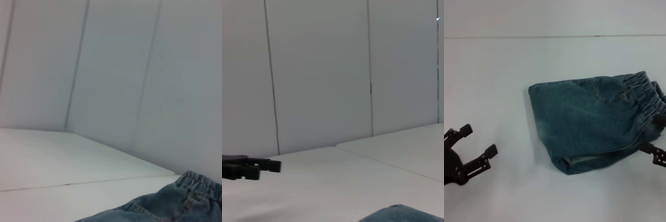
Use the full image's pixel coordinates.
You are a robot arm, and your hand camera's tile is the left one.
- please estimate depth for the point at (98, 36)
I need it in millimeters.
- That's 1271 millimetres.
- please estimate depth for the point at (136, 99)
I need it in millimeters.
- That's 1127 millimetres.
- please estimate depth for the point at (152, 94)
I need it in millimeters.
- That's 1081 millimetres.
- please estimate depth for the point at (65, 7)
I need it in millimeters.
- That's 1216 millimetres.
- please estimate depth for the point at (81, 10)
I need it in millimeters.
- That's 1279 millimetres.
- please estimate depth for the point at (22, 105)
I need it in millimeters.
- That's 1159 millimetres.
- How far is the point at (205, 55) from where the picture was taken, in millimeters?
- About 966 millimetres.
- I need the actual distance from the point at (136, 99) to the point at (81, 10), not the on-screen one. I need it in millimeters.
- About 497 millimetres, straight-line.
